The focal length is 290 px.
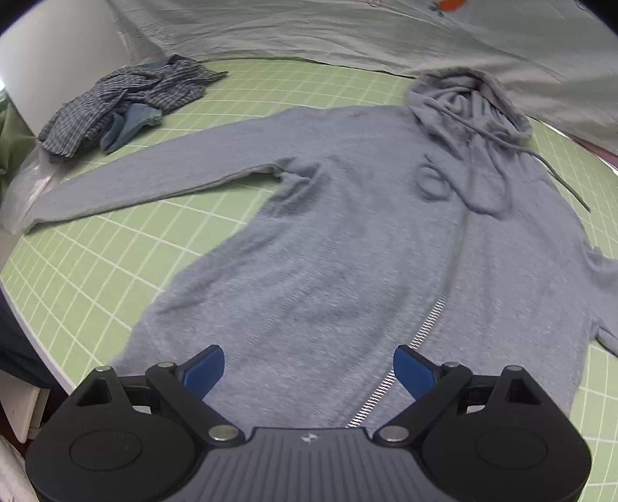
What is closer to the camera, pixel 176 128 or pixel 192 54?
pixel 176 128

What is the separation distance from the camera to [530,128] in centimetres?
30.3

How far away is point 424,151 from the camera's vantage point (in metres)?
0.30

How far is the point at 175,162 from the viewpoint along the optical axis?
0.34 m

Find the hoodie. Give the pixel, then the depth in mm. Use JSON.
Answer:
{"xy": [347, 246], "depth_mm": 240}

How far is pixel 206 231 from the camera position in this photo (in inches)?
10.74

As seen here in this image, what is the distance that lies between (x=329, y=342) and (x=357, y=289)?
0.05m

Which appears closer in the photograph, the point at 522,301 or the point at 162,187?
the point at 522,301

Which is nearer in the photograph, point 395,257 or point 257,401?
point 257,401

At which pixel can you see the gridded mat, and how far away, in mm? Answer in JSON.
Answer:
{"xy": [96, 270], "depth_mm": 264}

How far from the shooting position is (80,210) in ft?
1.04

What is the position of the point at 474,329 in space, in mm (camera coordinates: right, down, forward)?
(130, 38, 197)

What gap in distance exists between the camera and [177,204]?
29.6 centimetres

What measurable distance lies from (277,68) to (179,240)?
44.7 centimetres

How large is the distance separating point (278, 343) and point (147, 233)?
200 millimetres

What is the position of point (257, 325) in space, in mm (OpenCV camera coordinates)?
(-37, 33, 212)

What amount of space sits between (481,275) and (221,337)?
223mm

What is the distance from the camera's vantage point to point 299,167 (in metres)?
0.28

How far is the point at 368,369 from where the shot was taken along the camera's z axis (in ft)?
0.63
